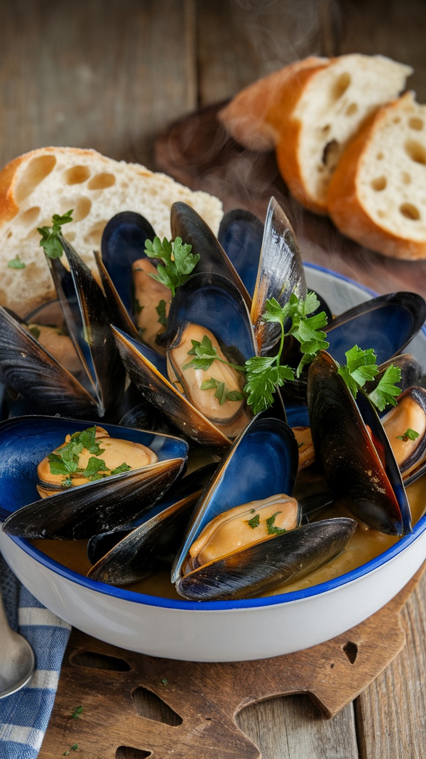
What's the range from the camera to the mussel at (252, 512) in inches? Round it. Answer: 15
between the chopped parsley at (54, 235) and the open mussel shell at (355, 450) which is further from camera Answer: chopped parsley
Tell me how much more distant the spot at (321, 249) is than the spot at (3, 439). Use inches. Round it. Answer: 8
i need the depth for the spot at (352, 582)
Use inches. Round it. Answer: 15
